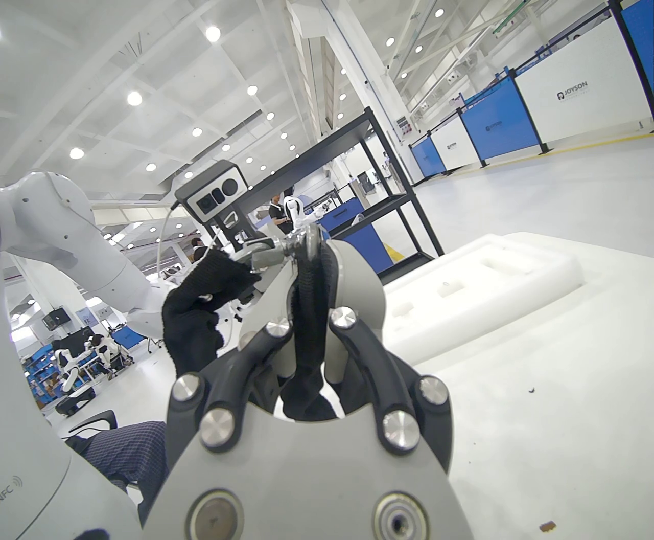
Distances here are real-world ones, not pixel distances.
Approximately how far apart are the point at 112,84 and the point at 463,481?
16.169 ft

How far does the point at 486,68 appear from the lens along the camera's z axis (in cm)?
473.0

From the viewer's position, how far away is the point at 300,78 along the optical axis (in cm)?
523.5

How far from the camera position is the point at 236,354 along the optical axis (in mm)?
81

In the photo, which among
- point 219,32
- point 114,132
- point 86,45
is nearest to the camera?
point 86,45

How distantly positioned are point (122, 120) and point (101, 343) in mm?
3831

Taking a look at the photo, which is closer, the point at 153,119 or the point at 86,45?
the point at 86,45

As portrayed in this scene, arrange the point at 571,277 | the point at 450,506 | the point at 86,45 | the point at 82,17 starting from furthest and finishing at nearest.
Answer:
the point at 86,45 > the point at 82,17 > the point at 571,277 > the point at 450,506

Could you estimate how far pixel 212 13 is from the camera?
3.072 m

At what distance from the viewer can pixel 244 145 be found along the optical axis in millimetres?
6130

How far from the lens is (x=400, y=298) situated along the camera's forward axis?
469 millimetres

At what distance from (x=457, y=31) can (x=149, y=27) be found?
6301mm

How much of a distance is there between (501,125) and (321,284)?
433.7cm

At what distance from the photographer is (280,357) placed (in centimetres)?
9.1

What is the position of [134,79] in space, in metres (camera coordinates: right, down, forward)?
(-2.559, -2.679, 3.381)

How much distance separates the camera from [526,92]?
2515 mm

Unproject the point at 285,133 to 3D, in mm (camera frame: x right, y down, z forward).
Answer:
(-702, -3384, 6294)

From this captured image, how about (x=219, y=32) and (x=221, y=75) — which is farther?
(x=221, y=75)

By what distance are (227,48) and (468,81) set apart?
17.076 feet

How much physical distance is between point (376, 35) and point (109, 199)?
6634 mm

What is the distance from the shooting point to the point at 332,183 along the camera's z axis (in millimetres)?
4836

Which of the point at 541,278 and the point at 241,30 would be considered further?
the point at 241,30

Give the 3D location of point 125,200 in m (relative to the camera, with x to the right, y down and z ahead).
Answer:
(-4.329, -1.489, 5.658)
